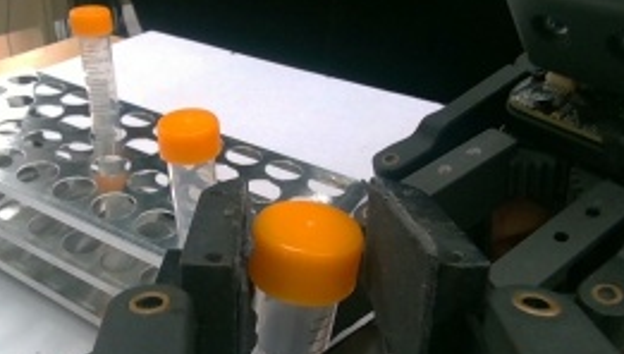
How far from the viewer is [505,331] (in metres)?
0.06

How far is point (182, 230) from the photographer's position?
0.19 metres

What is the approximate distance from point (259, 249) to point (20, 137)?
21.6 cm

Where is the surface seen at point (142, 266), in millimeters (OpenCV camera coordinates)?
(-74, 39, 219)

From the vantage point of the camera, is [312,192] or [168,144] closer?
[168,144]

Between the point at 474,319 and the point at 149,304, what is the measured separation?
4.5 centimetres

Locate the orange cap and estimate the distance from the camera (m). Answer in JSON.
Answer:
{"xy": [304, 252], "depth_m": 0.089}

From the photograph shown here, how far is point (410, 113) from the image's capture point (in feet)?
1.71

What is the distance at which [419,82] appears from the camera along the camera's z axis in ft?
3.75

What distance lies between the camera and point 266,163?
0.858 ft

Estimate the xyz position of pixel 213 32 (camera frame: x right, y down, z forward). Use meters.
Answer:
(-0.260, -0.378, 1.372)

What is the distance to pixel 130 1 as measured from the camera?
1.48 metres

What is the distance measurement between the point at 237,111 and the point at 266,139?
0.197ft

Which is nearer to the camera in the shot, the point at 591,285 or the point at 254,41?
the point at 591,285

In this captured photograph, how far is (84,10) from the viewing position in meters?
0.26

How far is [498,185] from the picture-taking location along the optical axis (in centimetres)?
15.7

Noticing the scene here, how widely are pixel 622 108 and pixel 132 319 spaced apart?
0.13 meters

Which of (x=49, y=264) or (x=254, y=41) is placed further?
(x=254, y=41)
